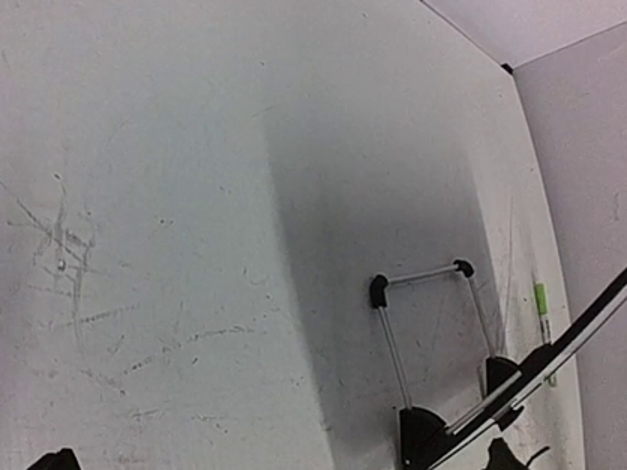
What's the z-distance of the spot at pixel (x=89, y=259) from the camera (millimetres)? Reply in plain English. The spot at pixel (x=89, y=259) appears at a camera distance of 225 mm.
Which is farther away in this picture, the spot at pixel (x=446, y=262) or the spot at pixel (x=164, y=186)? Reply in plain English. Seen from the camera, of the spot at pixel (x=446, y=262) and the spot at pixel (x=164, y=186) the further one is the spot at pixel (x=446, y=262).
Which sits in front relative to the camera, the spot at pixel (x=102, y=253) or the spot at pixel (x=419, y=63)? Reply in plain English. Comparing the spot at pixel (x=102, y=253) with the spot at pixel (x=419, y=63), the nearer to the camera is the spot at pixel (x=102, y=253).
